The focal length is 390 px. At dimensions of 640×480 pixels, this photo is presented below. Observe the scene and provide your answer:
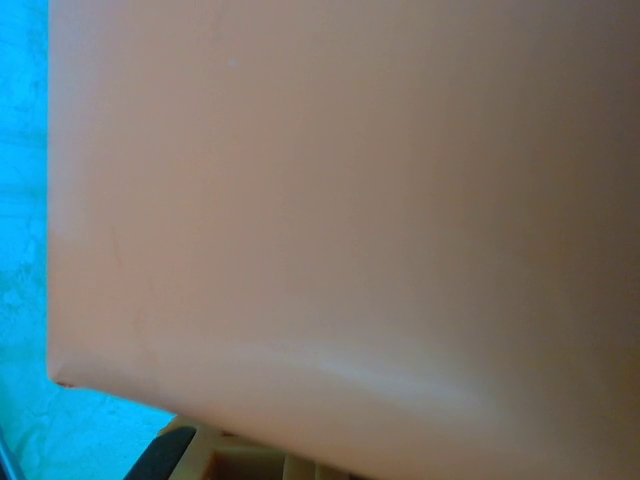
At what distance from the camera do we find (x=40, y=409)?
0.880ft

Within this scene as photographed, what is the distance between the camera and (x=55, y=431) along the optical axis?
25.1 cm

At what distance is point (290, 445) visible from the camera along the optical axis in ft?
0.194

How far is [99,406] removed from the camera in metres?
0.210

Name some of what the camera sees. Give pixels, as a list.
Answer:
- sheet (340, 200)

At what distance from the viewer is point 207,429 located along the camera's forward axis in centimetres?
6.3

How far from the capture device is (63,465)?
24.1 centimetres

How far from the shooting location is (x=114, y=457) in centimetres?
19.9

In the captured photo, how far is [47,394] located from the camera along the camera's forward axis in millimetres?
260
